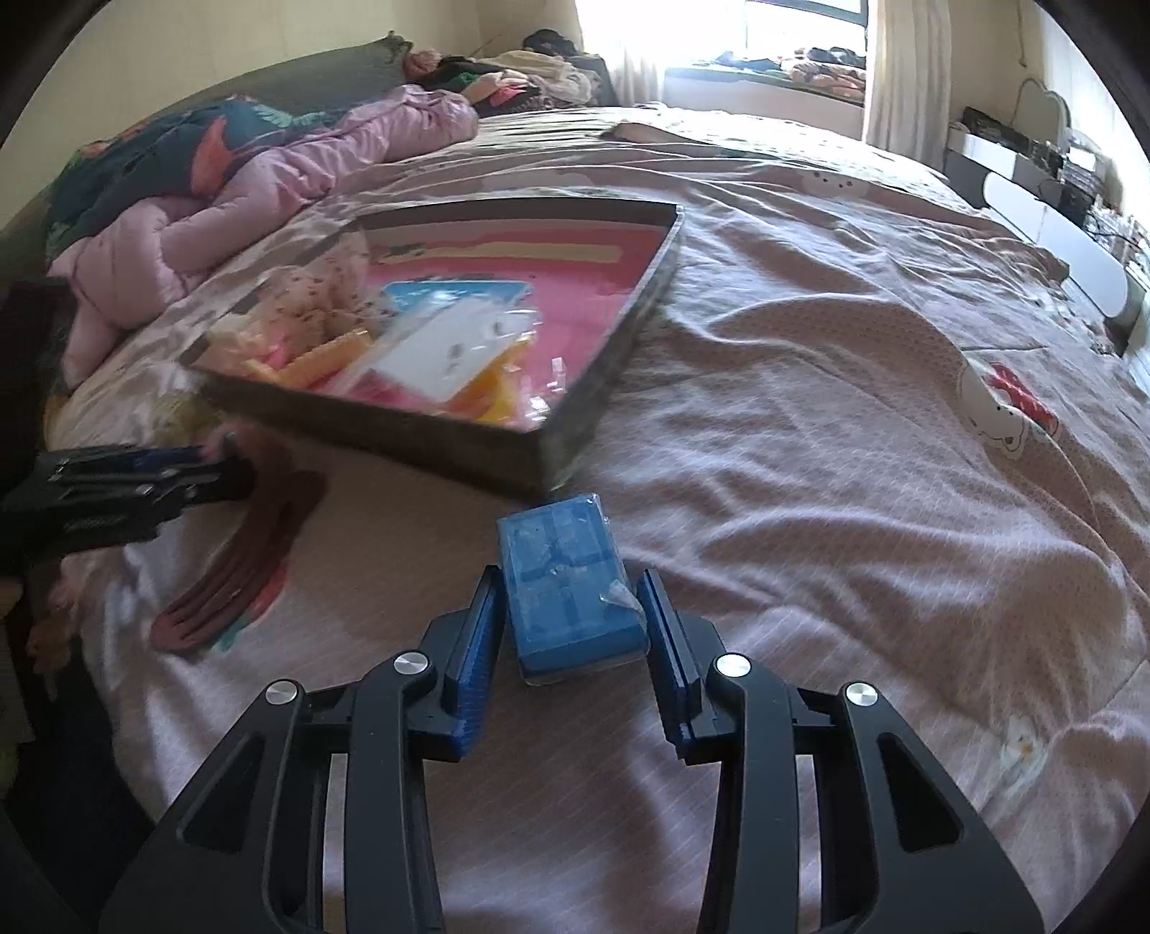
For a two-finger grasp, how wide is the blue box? The blue box: about 1.1 inches.
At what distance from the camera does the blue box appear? That's 3.9 inches.
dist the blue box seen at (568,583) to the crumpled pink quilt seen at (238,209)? About 35.4 inches apart.
